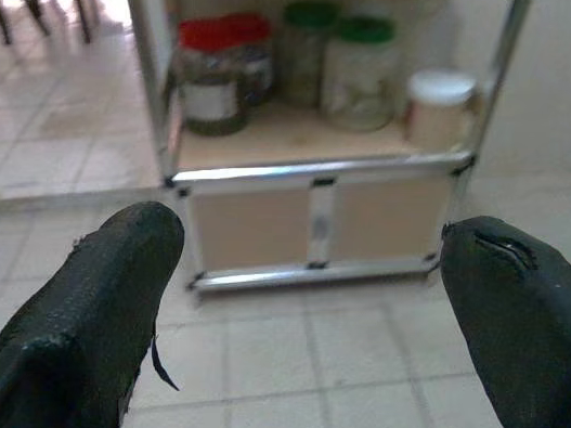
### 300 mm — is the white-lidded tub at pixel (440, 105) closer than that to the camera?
no

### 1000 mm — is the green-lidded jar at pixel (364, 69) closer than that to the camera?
yes

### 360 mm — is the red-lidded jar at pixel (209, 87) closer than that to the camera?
no

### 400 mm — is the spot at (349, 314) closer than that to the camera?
no

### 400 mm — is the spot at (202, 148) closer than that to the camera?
no

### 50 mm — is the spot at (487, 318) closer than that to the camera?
no

